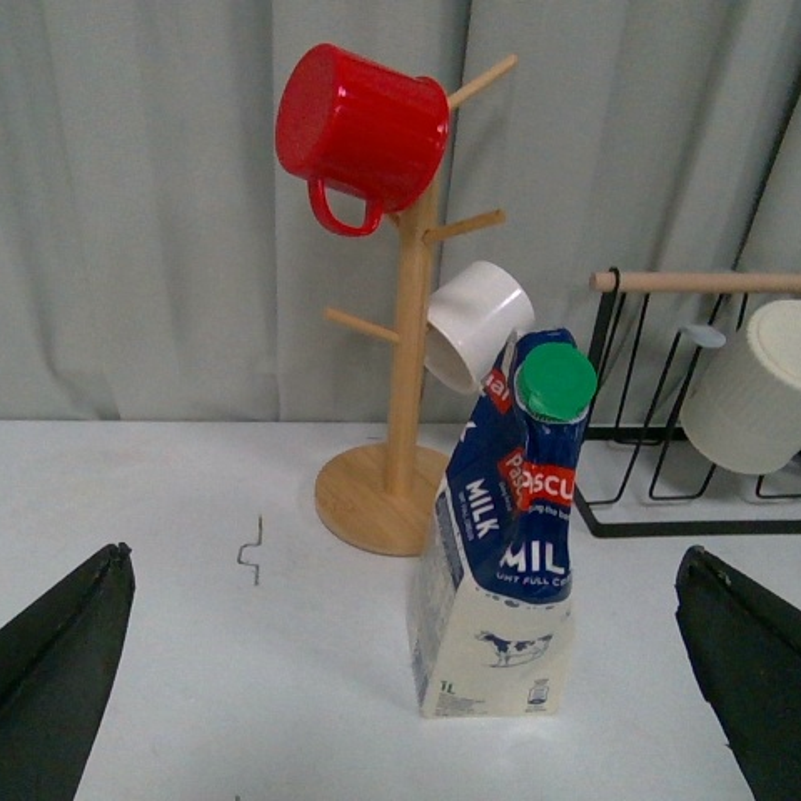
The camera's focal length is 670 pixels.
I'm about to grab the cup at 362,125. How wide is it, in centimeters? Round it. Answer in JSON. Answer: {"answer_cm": 9}
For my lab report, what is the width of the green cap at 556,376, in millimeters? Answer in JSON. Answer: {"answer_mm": 29}
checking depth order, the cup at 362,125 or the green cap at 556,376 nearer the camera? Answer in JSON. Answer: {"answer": "green cap"}
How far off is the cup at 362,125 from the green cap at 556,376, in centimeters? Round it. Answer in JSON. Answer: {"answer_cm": 15}
